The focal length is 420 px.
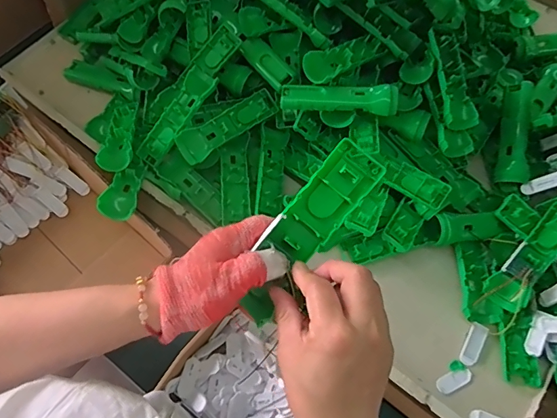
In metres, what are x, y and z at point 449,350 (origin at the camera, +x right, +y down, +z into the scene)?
(0.219, 0.182, 0.565)

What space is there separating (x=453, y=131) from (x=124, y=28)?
1.710 feet

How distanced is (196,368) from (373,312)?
12.83 inches

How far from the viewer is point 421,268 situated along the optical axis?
61.2 centimetres

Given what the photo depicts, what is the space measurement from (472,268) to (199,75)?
0.469m

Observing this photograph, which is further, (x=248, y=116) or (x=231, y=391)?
(x=248, y=116)

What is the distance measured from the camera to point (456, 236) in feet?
1.965

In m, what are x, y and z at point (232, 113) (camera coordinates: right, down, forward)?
(-0.068, -0.138, 0.606)

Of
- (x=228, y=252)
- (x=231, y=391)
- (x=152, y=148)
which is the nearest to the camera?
(x=228, y=252)

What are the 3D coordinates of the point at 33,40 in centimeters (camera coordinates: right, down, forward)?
(-44.1, -30.3, 73.3)

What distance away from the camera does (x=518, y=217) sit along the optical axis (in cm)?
58.6

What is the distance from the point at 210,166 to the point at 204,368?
11.00 inches

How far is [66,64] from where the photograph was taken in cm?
71.6

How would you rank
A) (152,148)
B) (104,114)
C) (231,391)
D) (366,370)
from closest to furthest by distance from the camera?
(366,370) → (231,391) → (152,148) → (104,114)

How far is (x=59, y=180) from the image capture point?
632 millimetres

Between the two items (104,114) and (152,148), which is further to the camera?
(104,114)

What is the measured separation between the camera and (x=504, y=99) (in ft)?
2.152

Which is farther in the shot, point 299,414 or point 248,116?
point 248,116

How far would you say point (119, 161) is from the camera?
575 millimetres

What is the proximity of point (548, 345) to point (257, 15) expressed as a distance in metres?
0.591

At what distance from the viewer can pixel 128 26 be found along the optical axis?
0.654 m

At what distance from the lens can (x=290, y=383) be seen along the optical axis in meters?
0.277

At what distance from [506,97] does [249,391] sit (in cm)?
55.6
